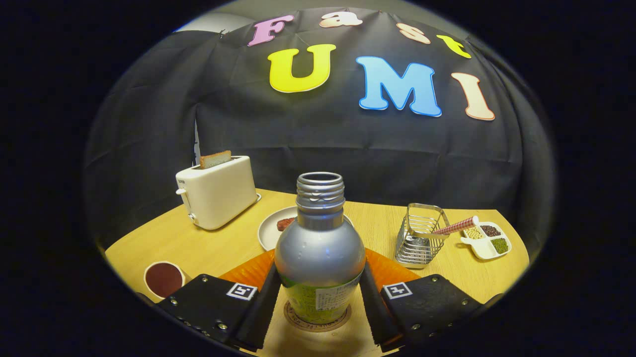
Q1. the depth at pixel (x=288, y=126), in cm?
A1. roughly 59 cm

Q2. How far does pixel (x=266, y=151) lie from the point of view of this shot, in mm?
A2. roughly 658 mm

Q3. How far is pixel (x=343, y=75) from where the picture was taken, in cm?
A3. roughly 47 cm

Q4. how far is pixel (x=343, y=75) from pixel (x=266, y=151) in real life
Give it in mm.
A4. roughly 479 mm

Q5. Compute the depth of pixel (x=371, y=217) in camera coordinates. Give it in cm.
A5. roughly 38 cm

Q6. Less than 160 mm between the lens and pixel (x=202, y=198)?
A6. no

